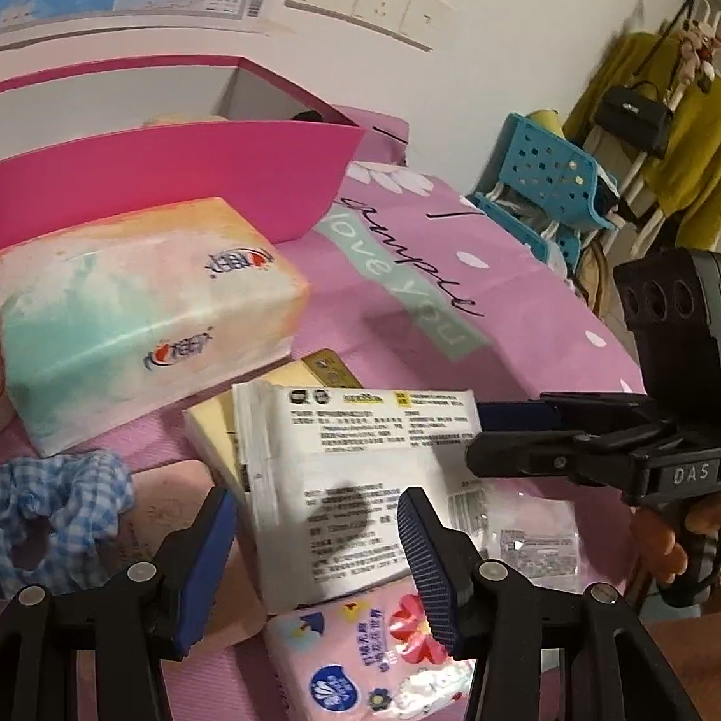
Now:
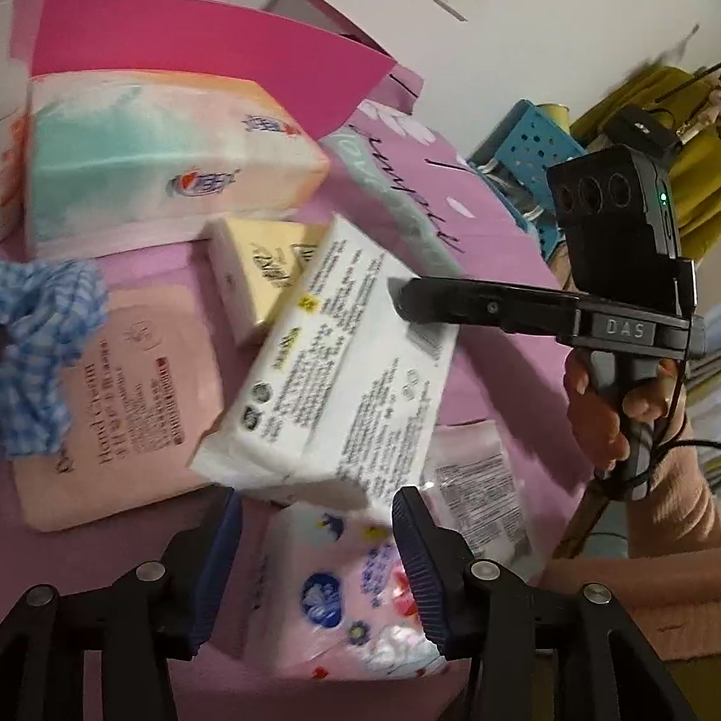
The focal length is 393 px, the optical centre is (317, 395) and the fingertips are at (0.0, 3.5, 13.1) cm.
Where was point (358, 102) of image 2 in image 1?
[337, 183]
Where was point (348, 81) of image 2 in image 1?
[319, 166]
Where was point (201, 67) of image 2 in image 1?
[158, 198]
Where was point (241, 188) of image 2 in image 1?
[222, 339]
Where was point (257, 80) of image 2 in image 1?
[221, 195]
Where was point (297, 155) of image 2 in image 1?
[272, 289]
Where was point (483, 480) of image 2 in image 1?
[544, 553]
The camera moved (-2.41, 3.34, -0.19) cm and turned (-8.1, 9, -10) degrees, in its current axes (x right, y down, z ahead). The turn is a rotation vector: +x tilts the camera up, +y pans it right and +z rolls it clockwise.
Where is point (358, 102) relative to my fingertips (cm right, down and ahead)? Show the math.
Match in image 1: (337, 183)
Lens distortion: too large to triangulate
Depth ≈ 22.3 cm
Right of the camera ≈ 2.9 cm
Down from the camera ≈ -21.0 cm
Offset = (right, down, depth) - fingertips = (2.9, -21.0, 22.3) - (0.0, 3.5, 13.1) = (2.9, -24.5, 9.2) cm
Between the fingers? no
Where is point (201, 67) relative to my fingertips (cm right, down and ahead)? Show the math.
Match in image 1: (158, 198)
Lens distortion: too large to triangulate
Depth ≈ 14.3 cm
Right of the camera ≈ -6.0 cm
Down from the camera ≈ -16.9 cm
Offset = (right, down, depth) - fingertips = (-6.0, -16.9, 14.3) - (0.0, 3.5, 13.1) = (-6.0, -20.4, 1.2) cm
Between the fingers? no
